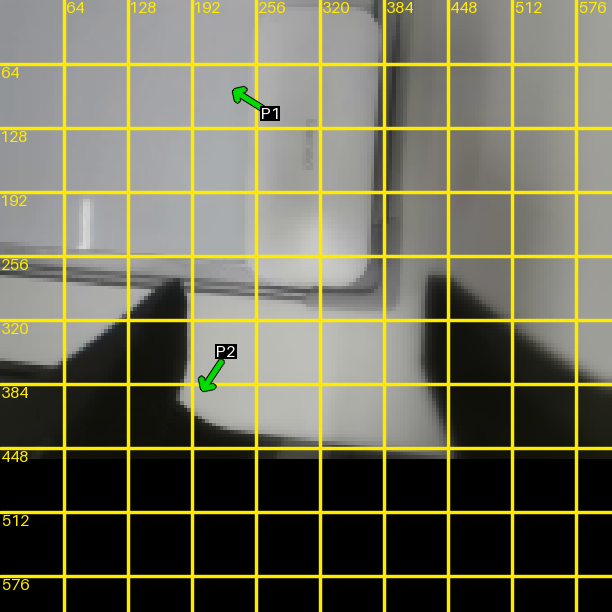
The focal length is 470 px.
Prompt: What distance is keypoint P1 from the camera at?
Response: I'd estimate 256 mm.

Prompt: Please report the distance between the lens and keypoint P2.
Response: It's about 271 mm away.

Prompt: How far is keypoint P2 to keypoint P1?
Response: It's about 169 mm.

